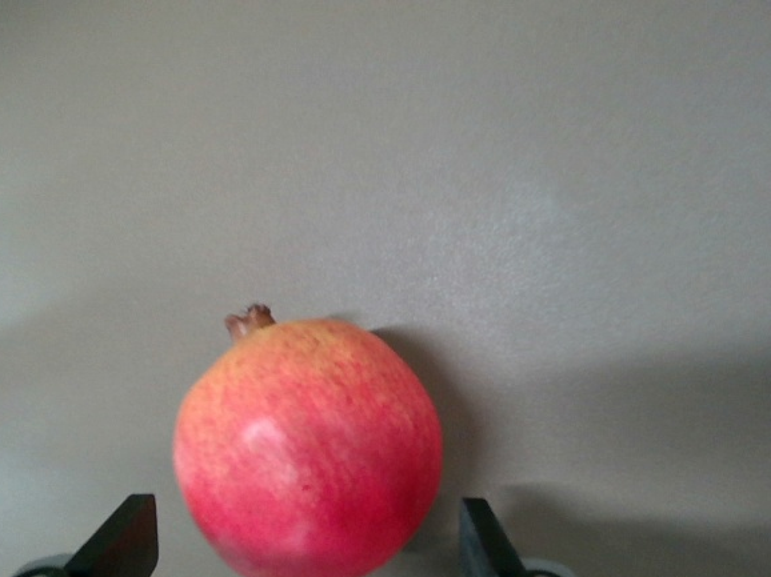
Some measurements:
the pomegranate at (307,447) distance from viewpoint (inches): 5.0
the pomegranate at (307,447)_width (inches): 3.0
